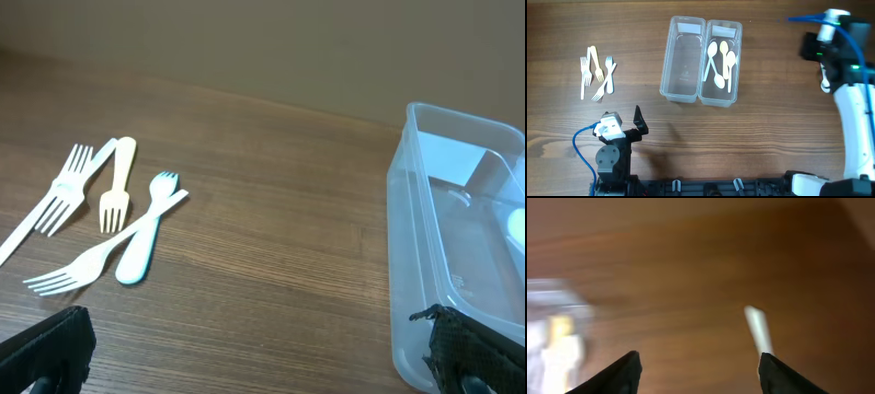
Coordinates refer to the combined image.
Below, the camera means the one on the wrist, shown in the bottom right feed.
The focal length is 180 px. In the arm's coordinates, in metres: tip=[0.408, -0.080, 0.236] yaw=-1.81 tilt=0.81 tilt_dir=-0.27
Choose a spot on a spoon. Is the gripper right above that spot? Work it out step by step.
Spoon: at (758, 328)
Spot straight below the gripper: (694, 364)
Gap right in the image ≈ 0.126 m
Gap up in the image ≈ 0.067 m
Image right, in the arm's axes = (cos(yaw), sin(yaw)) = (cos(-1.81), sin(-1.81)) = (-0.237, -0.972)
Image up, in the arm's axes = (-sin(yaw), cos(yaw)) = (0.972, -0.237)
Move = gap right × image right + gap up × image up = 0.126 × (-0.237, -0.972) + 0.067 × (0.972, -0.237) = (0.035, -0.138) m
Goal = tip + move = (0.408, -0.080) + (0.035, -0.138) = (0.443, -0.218) m
Distance to move = √(0.035² + (-0.138)²) = 0.142 m
Lined up (within 0.02 m)? 0.142 ≥ 0.02, so no
